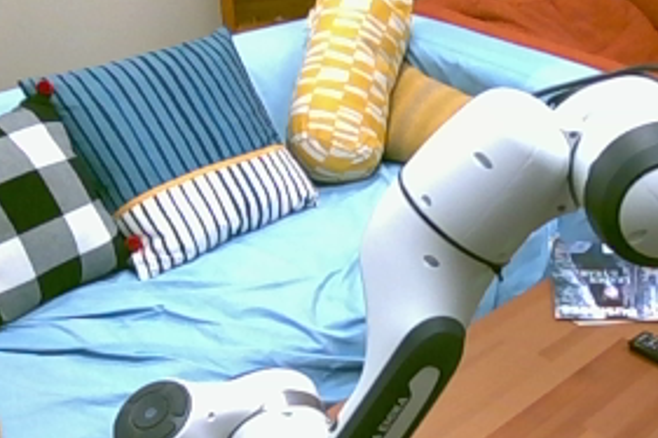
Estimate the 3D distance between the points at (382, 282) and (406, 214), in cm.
5.5
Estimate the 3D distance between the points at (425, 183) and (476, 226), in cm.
5.0
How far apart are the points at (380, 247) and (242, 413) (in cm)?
19.4
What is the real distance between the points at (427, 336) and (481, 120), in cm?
16.4
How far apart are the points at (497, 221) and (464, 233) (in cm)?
2.6
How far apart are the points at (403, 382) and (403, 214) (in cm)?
12.8
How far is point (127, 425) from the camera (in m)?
0.76
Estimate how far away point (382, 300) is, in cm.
71.5
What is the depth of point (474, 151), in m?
0.68
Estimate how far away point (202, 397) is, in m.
0.77
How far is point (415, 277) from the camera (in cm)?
70.5
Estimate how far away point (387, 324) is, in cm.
71.1
